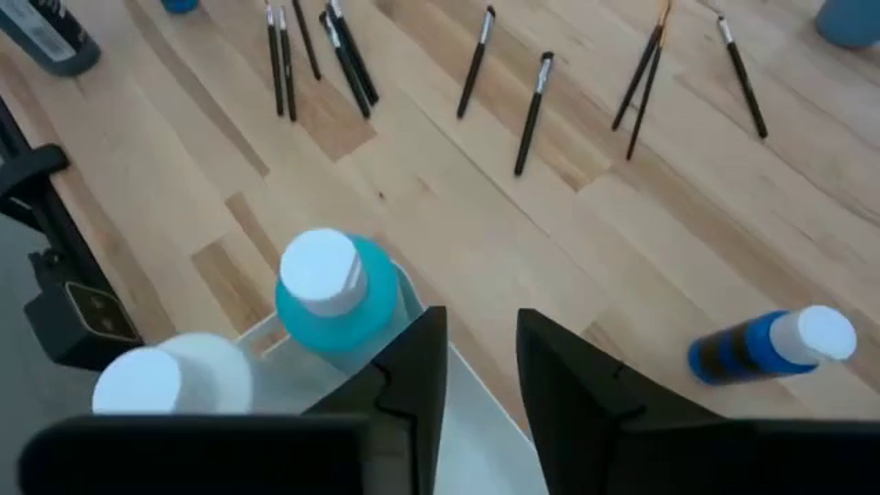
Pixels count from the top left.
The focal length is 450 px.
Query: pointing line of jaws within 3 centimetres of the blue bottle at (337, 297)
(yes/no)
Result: No.
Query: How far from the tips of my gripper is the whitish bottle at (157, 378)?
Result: It measures 106 millimetres.
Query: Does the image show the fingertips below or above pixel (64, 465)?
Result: The fingertips appear above pixel (64, 465) in the image.
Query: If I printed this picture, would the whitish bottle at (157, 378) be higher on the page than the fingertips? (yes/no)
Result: No.
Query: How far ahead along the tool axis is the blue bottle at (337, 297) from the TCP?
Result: Close to 40 millimetres.
